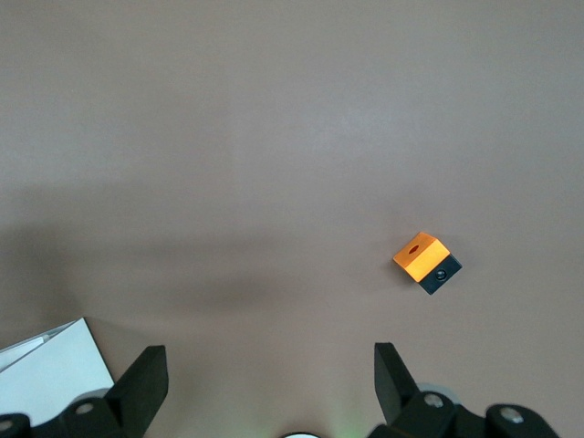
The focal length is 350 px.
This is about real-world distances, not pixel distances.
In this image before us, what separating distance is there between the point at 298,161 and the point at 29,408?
541mm

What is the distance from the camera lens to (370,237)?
0.638 meters

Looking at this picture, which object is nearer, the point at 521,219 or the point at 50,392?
the point at 50,392

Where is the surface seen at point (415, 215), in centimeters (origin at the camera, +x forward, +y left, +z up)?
(63.2, -21.8, 0.8)

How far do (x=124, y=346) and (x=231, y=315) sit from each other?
215mm

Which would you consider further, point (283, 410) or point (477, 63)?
point (283, 410)

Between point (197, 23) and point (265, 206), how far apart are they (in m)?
0.330

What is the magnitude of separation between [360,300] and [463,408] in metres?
0.559

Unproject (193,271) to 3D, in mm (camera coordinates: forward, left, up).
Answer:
(648, 184, -94)

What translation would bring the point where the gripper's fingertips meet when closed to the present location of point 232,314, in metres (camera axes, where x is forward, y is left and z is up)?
(0.495, 0.105, -0.116)

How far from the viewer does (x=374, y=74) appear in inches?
23.59

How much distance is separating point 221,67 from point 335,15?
21.0cm

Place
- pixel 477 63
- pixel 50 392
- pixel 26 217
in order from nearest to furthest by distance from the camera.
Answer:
pixel 50 392, pixel 477 63, pixel 26 217

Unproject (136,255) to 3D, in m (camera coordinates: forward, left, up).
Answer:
(0.644, 0.289, -0.063)

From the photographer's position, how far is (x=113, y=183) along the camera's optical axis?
0.627 metres

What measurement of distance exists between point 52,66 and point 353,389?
79.7cm

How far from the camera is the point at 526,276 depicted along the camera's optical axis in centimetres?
64.6

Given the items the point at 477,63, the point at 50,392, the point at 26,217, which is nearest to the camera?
the point at 50,392

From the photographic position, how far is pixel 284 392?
2.233 ft

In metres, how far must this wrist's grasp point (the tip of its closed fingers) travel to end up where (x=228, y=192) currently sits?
0.489

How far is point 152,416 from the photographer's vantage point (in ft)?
0.442

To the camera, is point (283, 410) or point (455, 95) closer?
point (455, 95)

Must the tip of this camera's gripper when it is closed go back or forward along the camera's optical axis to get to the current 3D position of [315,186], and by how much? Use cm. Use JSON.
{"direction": "forward", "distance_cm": 46.3}

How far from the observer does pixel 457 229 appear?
25.01 inches

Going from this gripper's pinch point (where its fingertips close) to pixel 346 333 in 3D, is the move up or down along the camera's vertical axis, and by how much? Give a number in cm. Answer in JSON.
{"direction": "down", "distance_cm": 15.3}

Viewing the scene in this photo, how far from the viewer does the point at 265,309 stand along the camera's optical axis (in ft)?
2.158

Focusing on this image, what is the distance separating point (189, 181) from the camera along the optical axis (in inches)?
24.64
